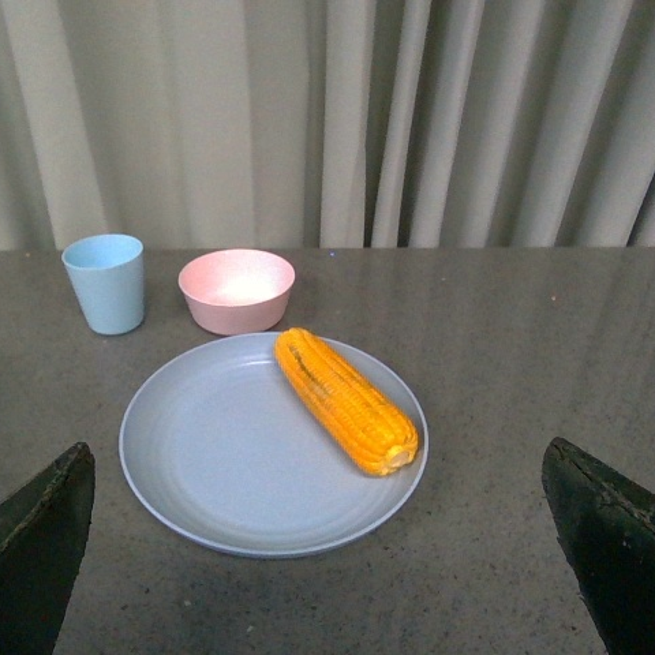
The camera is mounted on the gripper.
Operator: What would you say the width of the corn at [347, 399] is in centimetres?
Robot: roughly 4.7 cm
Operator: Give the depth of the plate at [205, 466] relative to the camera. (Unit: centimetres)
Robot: roughly 40.0 cm
